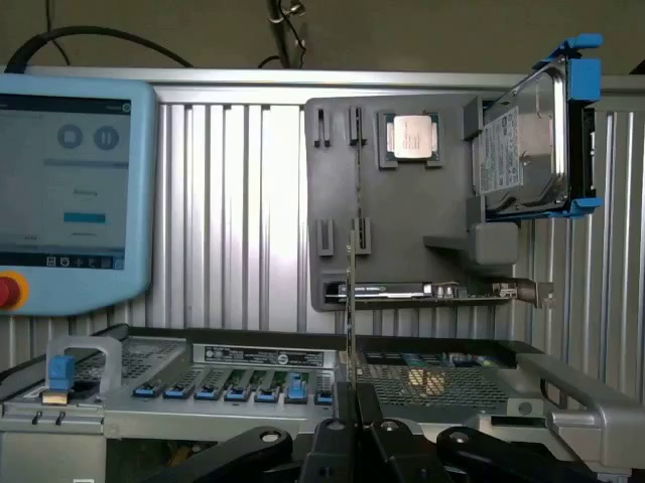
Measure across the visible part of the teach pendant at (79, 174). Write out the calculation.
Actual span ≈ 22.4 cm
Edges: (79, 77), (79, 313)
Span in the image = 313 - 77 = 236 px
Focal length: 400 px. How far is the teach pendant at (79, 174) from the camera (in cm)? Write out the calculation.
Depth = focal length · actual span / span in the image = 400 · 22.4 / 236 = 38.0 cm
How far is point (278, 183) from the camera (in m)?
0.414
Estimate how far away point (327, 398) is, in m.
0.269
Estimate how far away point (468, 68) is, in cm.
127.7
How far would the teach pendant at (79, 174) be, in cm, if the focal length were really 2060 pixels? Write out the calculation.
Depth = focal length · actual span / span in the image = 2060 · 22.4 / 236 = 195.5 cm
